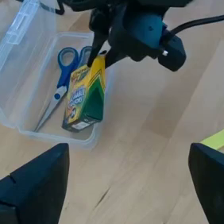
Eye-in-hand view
Prompt: Which is the more faraway one, the spot at (x=14, y=221) or the spot at (x=103, y=201)?
1. the spot at (x=103, y=201)
2. the spot at (x=14, y=221)
Response: 1

Prompt: What distance separates the box located at (x=87, y=94) from the camera?
1. 18 centimeters
2. 36 centimeters
Response: 2

Prompt: hey which is further back, the spot at (x=41, y=68) or the spot at (x=29, y=206)
1. the spot at (x=29, y=206)
2. the spot at (x=41, y=68)
Response: 2

Prompt: In this photo, does the spot at (x=210, y=177) lie less than 20 centimeters from the point the shot was taken from?
1. No
2. Yes
Response: 2

Prompt: Is the spot at (x=155, y=217) nearer than 17 centimeters to the camera or not?
1. No
2. Yes
Response: 1

